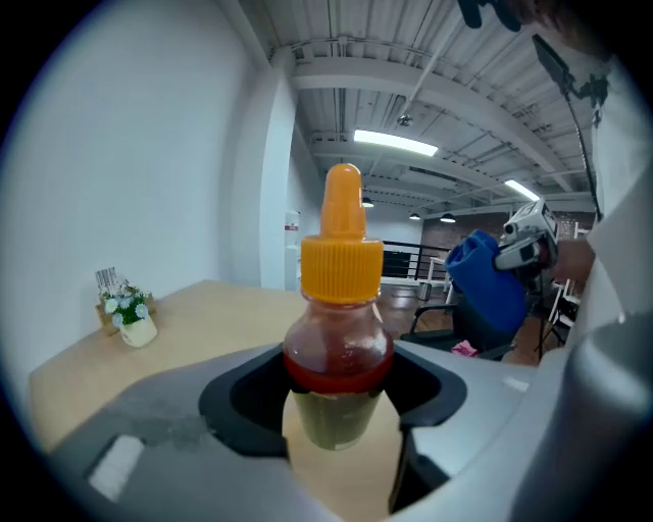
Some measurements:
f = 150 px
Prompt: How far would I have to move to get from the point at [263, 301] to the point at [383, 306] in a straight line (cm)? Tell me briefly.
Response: The point at [263, 301] and the point at [383, 306] are 200cm apart.

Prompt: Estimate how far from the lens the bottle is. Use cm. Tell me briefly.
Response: Seen from the camera, the bottle lies at a depth of 7cm.

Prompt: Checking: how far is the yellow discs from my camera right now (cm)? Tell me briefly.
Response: The camera can't see the yellow discs from here.

